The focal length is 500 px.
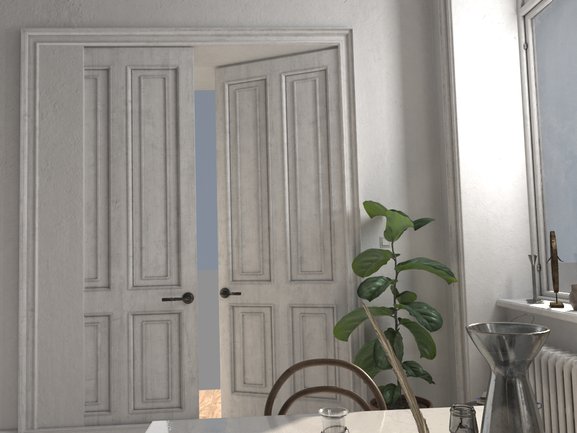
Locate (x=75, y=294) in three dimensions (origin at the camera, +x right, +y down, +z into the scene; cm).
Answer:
(-149, 51, 349)

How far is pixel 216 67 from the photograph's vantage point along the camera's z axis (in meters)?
4.12

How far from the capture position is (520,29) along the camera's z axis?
3.39 meters

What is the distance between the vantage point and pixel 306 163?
379 cm

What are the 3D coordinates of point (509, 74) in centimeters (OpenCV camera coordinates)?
(150, -100, 339)

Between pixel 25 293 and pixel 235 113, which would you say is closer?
pixel 25 293

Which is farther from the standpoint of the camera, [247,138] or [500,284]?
[247,138]

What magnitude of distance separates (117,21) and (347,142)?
190 centimetres

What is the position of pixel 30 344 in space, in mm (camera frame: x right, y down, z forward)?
(-1777, 850, 3444)

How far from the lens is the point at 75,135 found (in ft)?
11.7

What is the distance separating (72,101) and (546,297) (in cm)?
348

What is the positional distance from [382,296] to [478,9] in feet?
6.87

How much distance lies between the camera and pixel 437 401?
141 inches

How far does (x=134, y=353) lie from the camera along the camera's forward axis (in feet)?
11.5

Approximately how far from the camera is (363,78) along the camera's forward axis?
371 centimetres

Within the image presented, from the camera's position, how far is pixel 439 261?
3.65m

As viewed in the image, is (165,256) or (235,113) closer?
(165,256)

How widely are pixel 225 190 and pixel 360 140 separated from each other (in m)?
1.13

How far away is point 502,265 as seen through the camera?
330 cm

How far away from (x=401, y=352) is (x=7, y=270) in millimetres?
2706

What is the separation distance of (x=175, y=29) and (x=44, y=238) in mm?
1754
